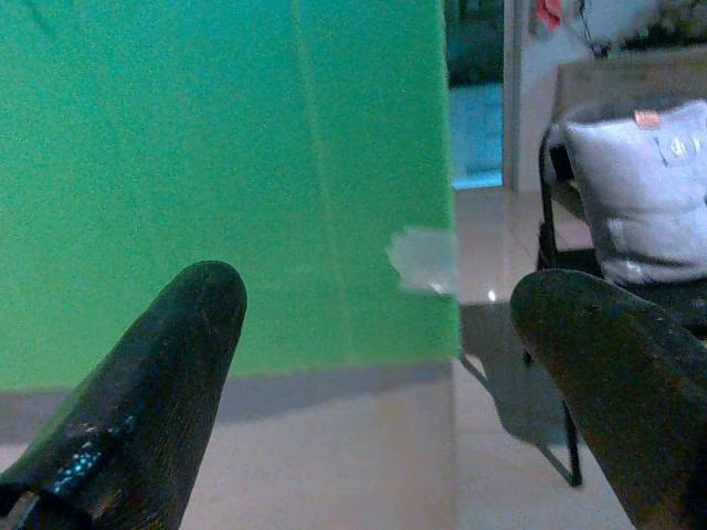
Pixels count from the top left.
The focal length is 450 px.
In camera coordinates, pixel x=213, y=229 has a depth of 261 mm.
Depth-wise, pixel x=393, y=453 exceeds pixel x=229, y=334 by 227 mm.
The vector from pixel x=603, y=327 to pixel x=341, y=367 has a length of 226 mm.
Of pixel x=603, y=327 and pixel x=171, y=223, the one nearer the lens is pixel x=603, y=327.
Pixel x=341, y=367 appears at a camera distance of 287 mm.
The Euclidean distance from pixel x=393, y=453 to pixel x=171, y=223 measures 215 mm.
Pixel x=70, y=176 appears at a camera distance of 268 mm.
